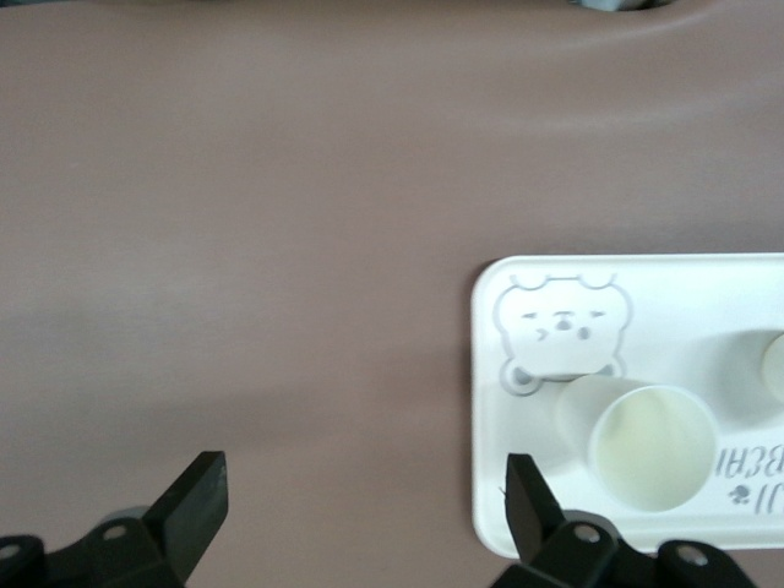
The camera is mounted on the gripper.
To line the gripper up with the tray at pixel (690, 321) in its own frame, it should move 23 cm right and 3 cm up.
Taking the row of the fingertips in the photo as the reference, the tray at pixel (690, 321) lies above it.
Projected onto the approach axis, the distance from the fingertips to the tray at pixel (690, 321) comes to 19 cm.
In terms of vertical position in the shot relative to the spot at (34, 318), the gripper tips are further down.
